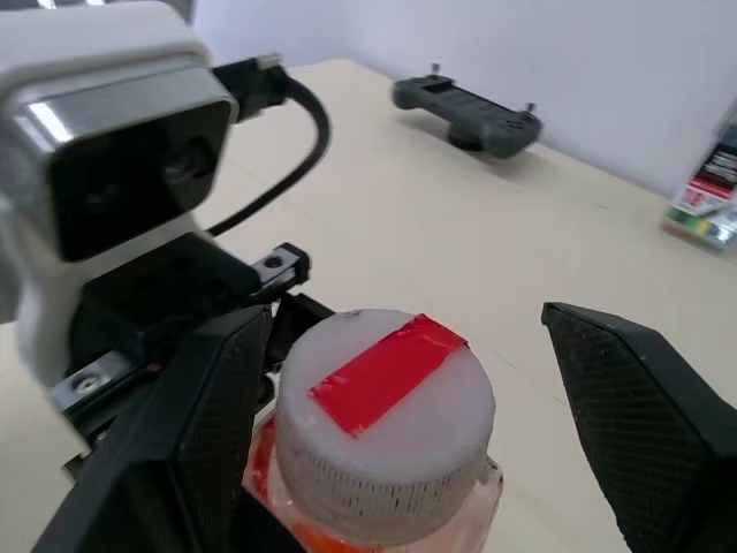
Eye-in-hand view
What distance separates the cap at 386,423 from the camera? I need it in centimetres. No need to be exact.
About 9 centimetres

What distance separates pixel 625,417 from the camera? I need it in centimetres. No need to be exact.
About 7 centimetres

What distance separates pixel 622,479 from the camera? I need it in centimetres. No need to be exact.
About 7 centimetres

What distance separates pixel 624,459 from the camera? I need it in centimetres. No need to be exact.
About 7 centimetres

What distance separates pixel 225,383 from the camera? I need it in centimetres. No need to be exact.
About 7 centimetres

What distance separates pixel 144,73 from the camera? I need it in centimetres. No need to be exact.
About 9 centimetres

